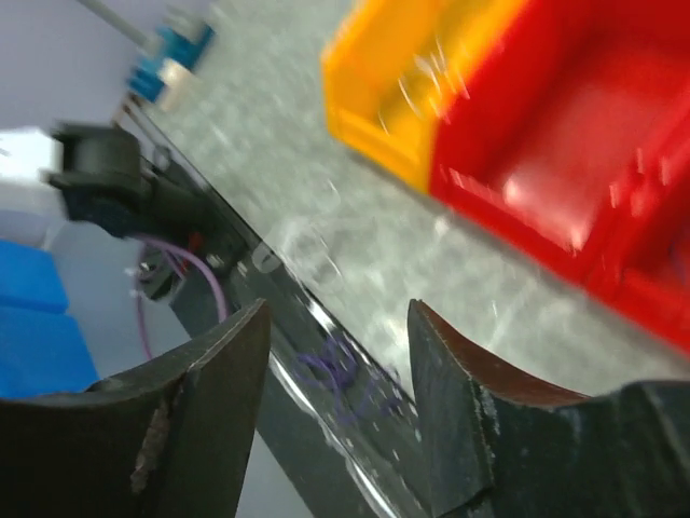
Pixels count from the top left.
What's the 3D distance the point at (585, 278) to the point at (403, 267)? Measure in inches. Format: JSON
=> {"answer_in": 5}
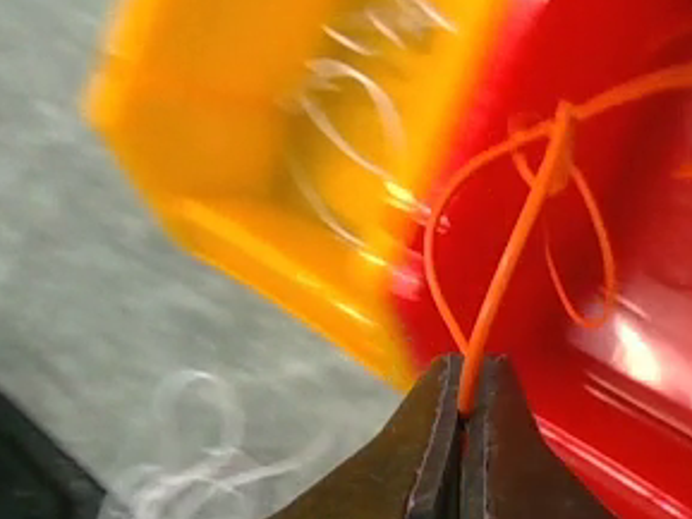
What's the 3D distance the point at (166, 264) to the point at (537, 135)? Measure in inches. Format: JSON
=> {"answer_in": 8}
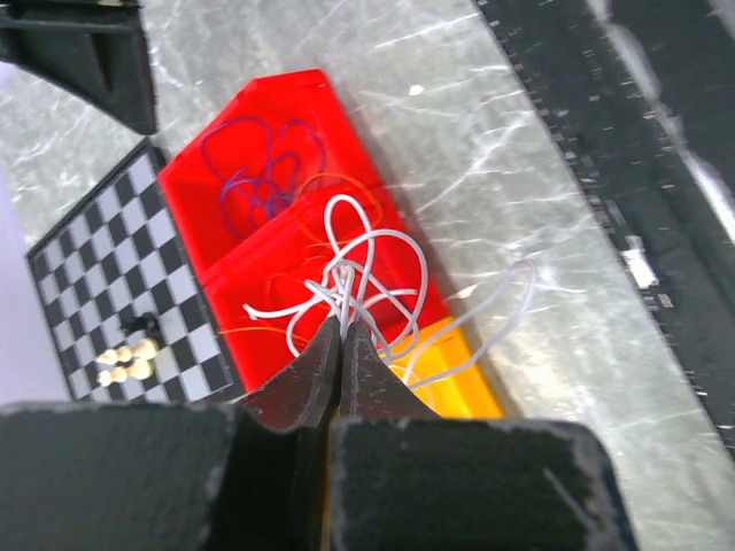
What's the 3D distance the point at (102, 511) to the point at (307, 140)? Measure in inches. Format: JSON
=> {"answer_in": 17}
